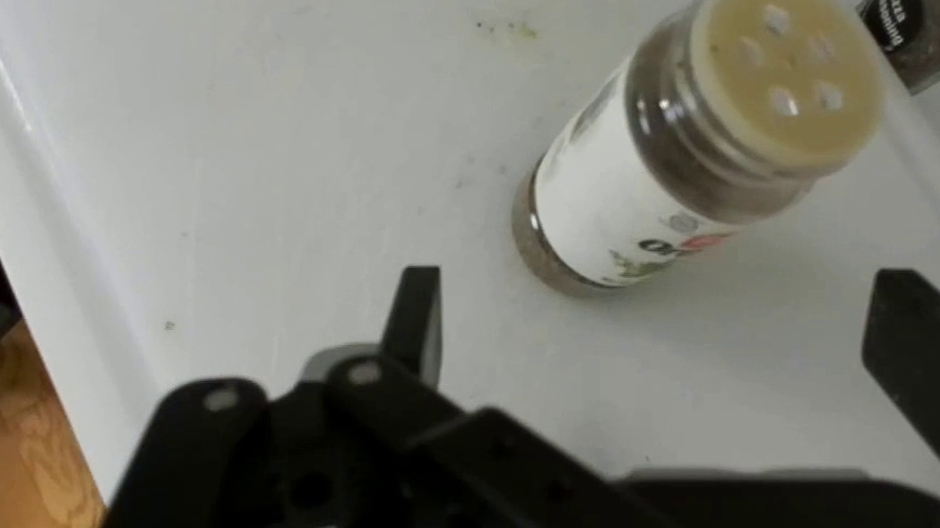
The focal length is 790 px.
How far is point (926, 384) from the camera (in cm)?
13.8
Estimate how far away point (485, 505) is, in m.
0.084
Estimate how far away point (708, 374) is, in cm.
23.7
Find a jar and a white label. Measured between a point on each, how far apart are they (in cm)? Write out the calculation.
Jar: pixel (734, 111), depth ≈ 13.8 cm
White label: pixel (618, 225), depth ≈ 17.9 cm
Gap in the image plane ≈ 2.5 cm
Depth gap = 17.9 - 13.8 = 4.1 cm
Straight-line distance = √(gap in the image plane² + depth gap²) = √(2.5² + 4.1²) = 4.8 cm
